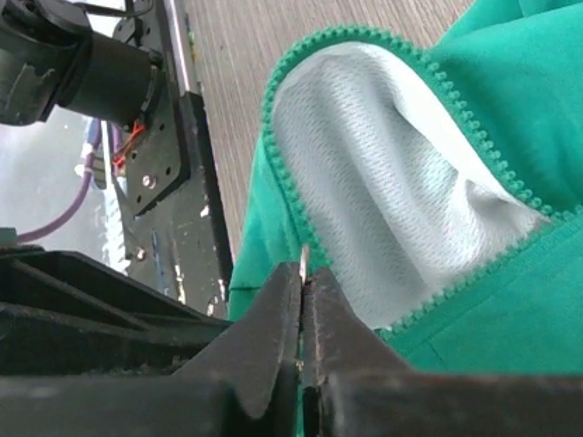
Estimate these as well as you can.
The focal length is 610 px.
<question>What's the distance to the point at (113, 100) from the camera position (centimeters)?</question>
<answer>It's 45.2 centimeters away.</answer>
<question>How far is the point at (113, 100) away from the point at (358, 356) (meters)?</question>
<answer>About 0.405 meters, straight-line.</answer>
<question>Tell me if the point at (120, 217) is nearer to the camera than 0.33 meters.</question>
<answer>no</answer>
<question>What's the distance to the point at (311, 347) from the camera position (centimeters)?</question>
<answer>Close to 9.2 centimeters.</answer>
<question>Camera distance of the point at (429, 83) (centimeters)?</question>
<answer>Roughly 17.1 centimeters from the viewpoint.</answer>
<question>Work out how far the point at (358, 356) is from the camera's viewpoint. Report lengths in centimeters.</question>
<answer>I'd estimate 8.8 centimeters.</answer>
